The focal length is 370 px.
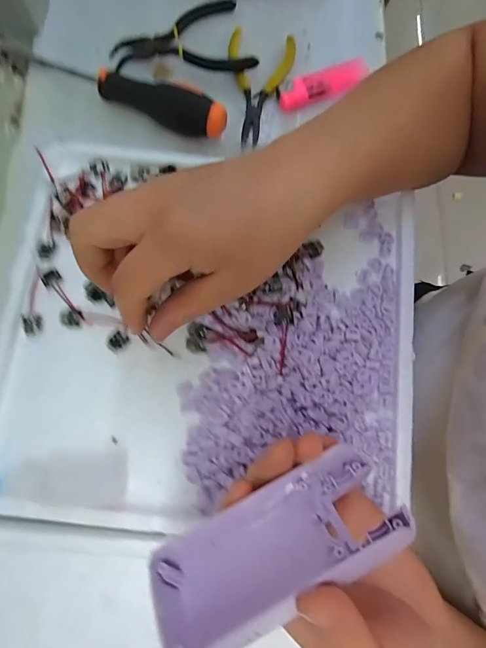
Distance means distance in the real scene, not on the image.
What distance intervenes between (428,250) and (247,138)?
0.945 metres

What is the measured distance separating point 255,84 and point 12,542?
36.9 centimetres

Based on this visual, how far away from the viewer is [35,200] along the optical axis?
10.50 inches

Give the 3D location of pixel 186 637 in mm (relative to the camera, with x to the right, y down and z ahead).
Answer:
(-22, 123, 144)

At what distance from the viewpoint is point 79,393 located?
24.1 cm

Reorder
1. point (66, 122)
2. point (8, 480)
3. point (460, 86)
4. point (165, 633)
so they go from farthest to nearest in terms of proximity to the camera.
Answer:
point (66, 122)
point (460, 86)
point (8, 480)
point (165, 633)

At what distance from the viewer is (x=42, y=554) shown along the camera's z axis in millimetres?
216

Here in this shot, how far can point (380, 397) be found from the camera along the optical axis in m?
0.247

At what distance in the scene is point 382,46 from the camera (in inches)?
12.91

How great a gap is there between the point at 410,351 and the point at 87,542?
23.3 centimetres

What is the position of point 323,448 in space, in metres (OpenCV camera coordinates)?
(0.037, 0.057, 0.171)

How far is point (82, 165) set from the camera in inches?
10.73

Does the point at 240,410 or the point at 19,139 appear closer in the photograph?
the point at 240,410

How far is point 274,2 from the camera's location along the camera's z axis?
327 millimetres

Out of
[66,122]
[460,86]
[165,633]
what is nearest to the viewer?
[165,633]

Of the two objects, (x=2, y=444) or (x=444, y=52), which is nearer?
(x=2, y=444)

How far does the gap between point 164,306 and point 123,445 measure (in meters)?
0.099

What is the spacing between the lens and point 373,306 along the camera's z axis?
0.258m

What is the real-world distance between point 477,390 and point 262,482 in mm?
122

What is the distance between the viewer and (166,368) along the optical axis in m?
0.246

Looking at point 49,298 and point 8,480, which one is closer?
point 8,480

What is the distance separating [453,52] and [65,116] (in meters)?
0.288

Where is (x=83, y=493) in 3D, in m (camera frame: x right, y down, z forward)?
(-0.095, 0.102, 0.221)
